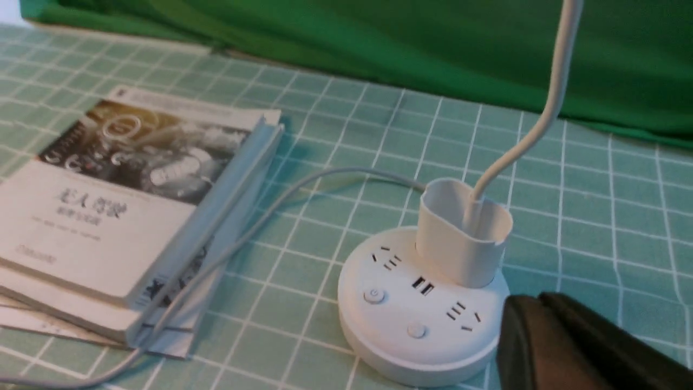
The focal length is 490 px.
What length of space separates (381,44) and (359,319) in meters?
0.360

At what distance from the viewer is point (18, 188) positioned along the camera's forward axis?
17.79 inches

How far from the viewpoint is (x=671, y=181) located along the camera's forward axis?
48.8 cm

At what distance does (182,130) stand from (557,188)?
15.01 inches

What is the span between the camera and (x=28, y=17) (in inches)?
30.06

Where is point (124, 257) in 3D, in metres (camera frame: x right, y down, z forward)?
(-0.186, 0.043, 0.396)

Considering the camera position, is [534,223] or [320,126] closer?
[534,223]

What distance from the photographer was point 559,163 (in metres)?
0.511

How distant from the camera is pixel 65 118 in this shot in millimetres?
590

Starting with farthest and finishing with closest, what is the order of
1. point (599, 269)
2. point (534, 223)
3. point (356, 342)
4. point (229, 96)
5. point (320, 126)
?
point (229, 96)
point (320, 126)
point (534, 223)
point (599, 269)
point (356, 342)

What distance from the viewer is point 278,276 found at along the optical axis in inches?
16.85

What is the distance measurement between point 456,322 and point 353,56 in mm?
372

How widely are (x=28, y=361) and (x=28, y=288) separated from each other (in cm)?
5.6

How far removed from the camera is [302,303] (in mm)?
409

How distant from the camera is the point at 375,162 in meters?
0.521

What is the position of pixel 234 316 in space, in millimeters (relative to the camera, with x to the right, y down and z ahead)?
(-100, 92, 403)

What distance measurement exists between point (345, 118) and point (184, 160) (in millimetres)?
192

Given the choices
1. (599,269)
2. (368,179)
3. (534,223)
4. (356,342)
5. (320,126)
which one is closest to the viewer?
(356,342)

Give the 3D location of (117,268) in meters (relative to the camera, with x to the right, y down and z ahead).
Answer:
(-0.188, 0.051, 0.388)

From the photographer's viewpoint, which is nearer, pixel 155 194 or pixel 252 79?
pixel 155 194

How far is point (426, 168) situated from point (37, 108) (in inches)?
18.95

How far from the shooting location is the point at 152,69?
659 mm
